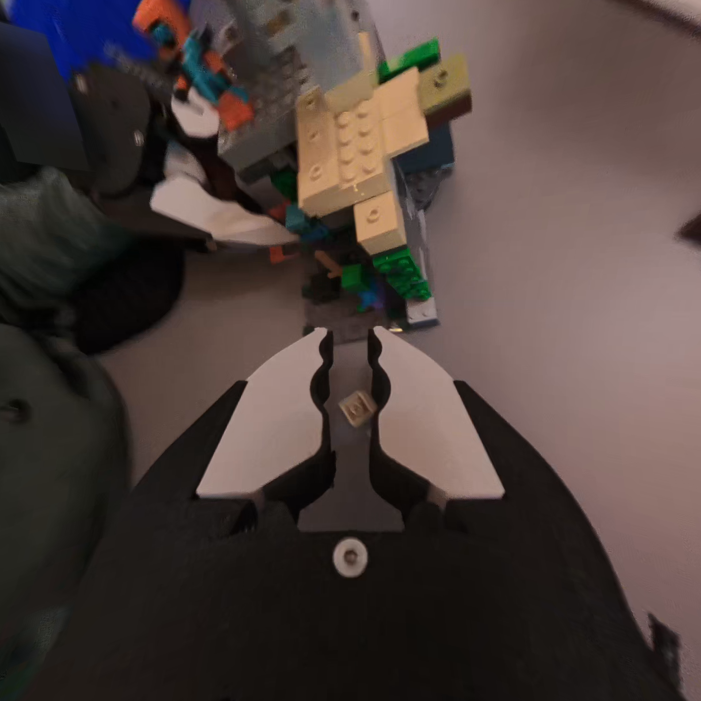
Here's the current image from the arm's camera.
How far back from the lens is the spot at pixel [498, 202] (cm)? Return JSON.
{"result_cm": 18}

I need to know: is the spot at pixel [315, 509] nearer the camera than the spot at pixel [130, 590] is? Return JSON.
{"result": false}

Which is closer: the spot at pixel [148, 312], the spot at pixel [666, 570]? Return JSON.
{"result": "spot at pixel [666, 570]"}

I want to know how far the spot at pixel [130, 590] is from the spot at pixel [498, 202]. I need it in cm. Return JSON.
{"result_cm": 22}

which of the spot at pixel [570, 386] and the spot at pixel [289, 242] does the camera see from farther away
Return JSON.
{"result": "spot at pixel [289, 242]"}

